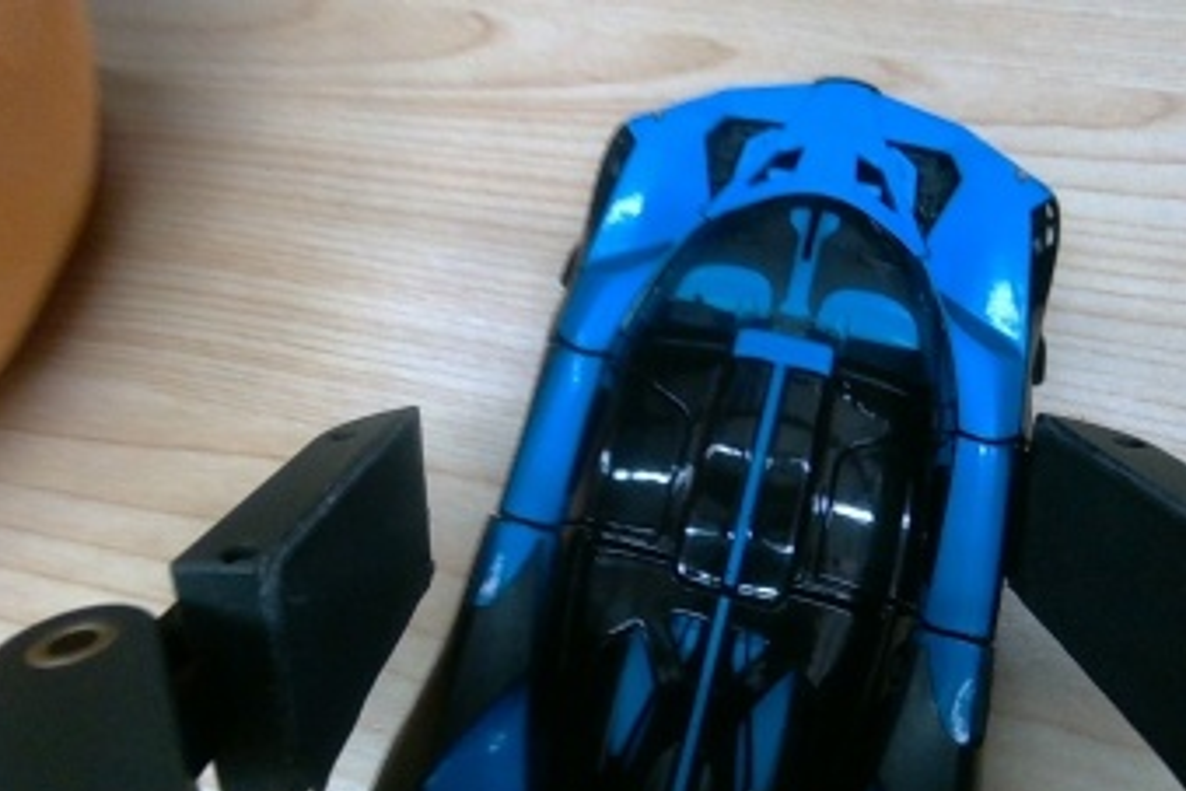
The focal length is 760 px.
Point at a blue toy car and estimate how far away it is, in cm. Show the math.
Position in the image: (711, 677)
Opposite edges: (523, 442), (1004, 512)
Span in pixels = √((1004 − 523)² + (512 − 442)²) = 486 px
Physical span ≈ 5.2 cm
Distance from the camera = focal length × physical span ÷ span in pixels = 760 × 5.2 ÷ 486 = 8.1 cm
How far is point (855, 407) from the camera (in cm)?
8.3
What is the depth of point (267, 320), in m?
0.14
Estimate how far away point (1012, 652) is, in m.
0.11
